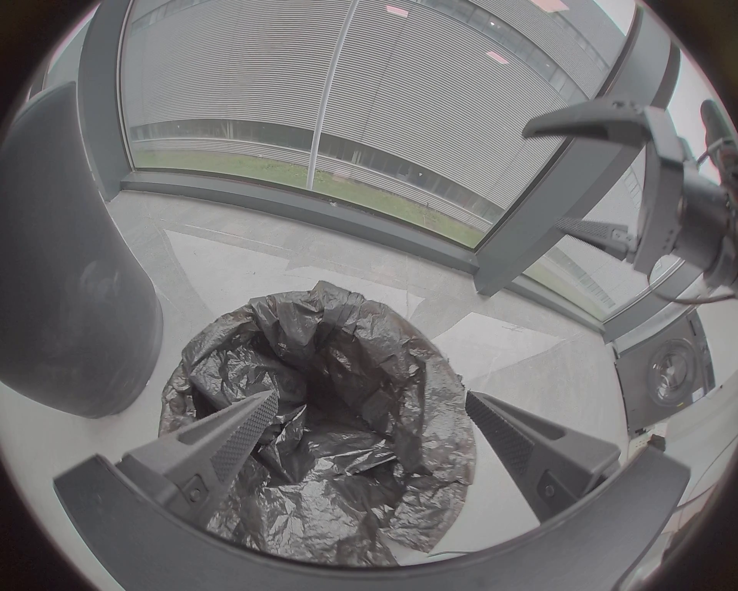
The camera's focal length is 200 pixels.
Does the camera see the point at (479, 352) from a shorter distance than the point at (512, 316)?
A. Yes
B. No
A. Yes

Could you tell me how far apart the point at (512, 316) and the point at (382, 227) really are?
A. 37.0 inches
B. 12.3 inches
C. 64.2 inches
D. 21.3 inches
D. 21.3 inches

Tell me how far into the scene the point at (382, 227) sits, measured from the camera.
A. 127.6 inches
B. 70.7 inches
C. 39.2 inches
D. 21.7 inches
D. 21.7 inches

Which is farther from the spot the photo was taken from, the point at (225, 310) or the point at (416, 214)?
A. the point at (225, 310)
B. the point at (416, 214)
B. the point at (416, 214)

How far back from the lens is the point at (343, 138)?
A. 16.2 inches
B. 33.8 inches
A. 16.2 inches

Quick one: depth of the point at (359, 152)?
A. 17.3 inches
B. 8.8 inches
A. 17.3 inches

